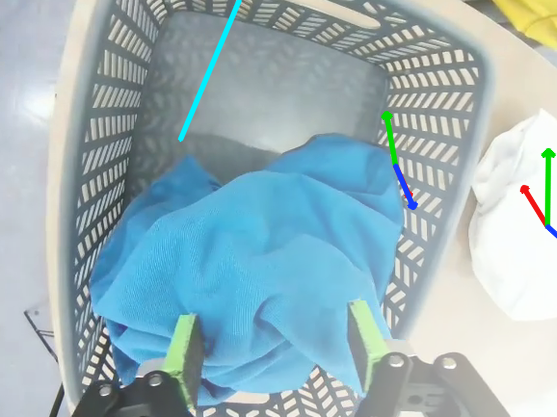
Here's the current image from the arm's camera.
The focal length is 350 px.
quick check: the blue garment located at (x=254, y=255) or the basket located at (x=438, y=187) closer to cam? The blue garment.
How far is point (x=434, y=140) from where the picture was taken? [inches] Around 8.7 inches.
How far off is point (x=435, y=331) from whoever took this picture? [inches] Around 15.6 inches.
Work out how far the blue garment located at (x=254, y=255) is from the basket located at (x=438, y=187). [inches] Around 5.4 inches.
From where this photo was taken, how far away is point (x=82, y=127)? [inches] Around 5.7 inches.
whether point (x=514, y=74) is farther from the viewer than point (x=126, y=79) Yes.
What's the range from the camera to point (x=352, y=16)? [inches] Around 7.5 inches.
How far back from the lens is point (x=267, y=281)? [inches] Around 5.4 inches.
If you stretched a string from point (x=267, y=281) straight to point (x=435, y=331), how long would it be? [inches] Around 13.9 inches.
